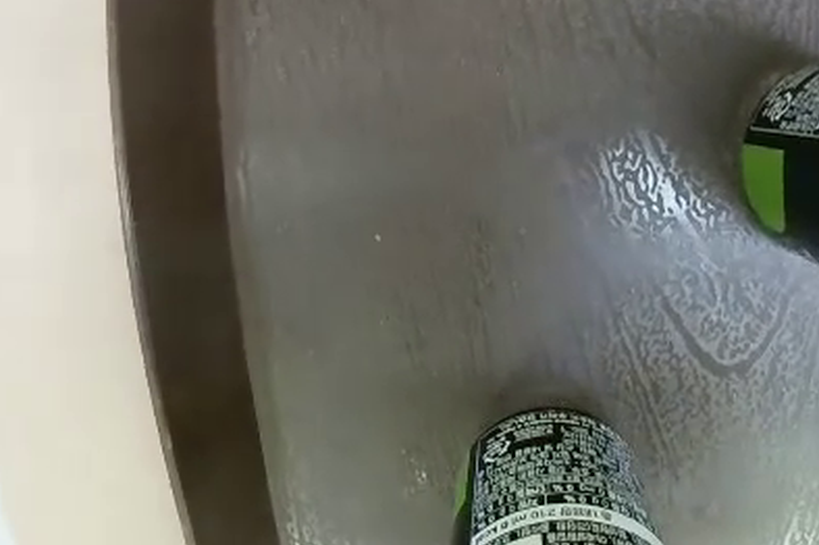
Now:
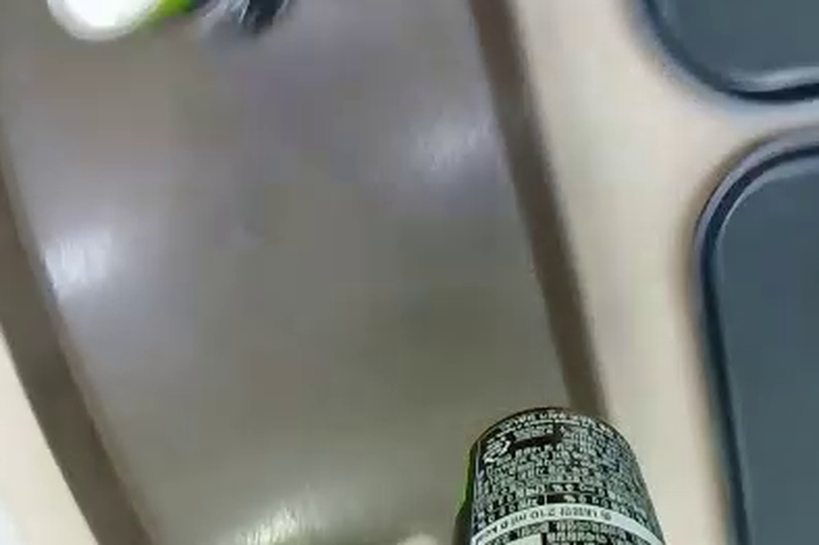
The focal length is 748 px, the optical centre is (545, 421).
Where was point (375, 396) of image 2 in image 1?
out of view
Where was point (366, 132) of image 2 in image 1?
out of view
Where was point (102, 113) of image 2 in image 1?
[504, 257]
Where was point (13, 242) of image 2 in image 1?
[241, 413]
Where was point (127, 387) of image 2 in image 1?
out of view
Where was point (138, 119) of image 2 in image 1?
[571, 293]
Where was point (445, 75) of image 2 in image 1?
out of view
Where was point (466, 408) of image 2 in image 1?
out of view
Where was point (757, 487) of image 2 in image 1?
out of view
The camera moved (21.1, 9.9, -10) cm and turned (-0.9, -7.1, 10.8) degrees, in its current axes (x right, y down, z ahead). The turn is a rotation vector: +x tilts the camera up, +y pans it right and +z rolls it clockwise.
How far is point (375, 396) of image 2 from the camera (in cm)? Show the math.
Same point in image 1: out of view, so can't triangulate
Depth ~ 35.5 cm
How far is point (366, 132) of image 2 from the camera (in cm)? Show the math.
Same point in image 1: out of view, so can't triangulate
Depth ~ 30.1 cm
